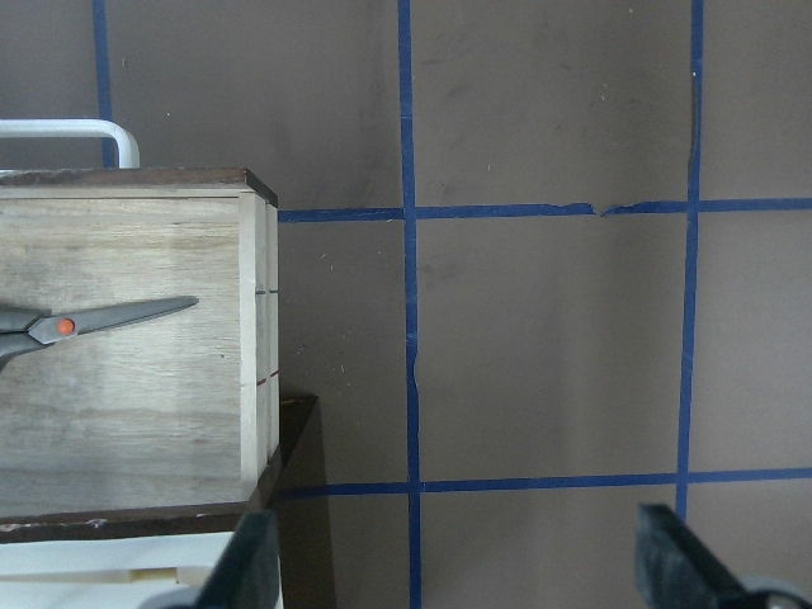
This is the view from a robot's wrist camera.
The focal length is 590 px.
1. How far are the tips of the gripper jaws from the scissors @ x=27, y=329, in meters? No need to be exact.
0.33
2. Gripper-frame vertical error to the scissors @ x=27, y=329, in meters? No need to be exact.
up: 0.02
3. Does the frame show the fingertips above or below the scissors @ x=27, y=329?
below
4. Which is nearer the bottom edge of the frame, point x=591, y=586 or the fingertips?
point x=591, y=586
